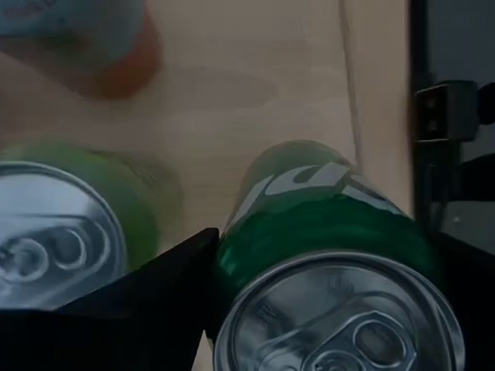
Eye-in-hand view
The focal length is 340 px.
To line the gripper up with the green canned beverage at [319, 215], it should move 0.3cm to the left and 2.2cm up.
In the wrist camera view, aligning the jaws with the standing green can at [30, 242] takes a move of 8.3cm to the left and 0.9cm up.
